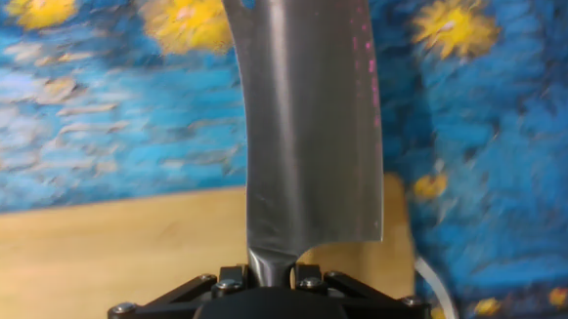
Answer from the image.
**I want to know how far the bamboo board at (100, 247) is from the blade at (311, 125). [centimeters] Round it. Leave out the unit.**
19

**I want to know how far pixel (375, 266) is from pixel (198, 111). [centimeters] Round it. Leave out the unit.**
17

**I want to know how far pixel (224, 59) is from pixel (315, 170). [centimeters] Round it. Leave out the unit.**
16

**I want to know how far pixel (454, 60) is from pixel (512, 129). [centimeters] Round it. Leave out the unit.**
7

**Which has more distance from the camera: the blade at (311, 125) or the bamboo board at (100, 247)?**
bamboo board

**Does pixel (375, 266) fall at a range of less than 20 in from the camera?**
yep

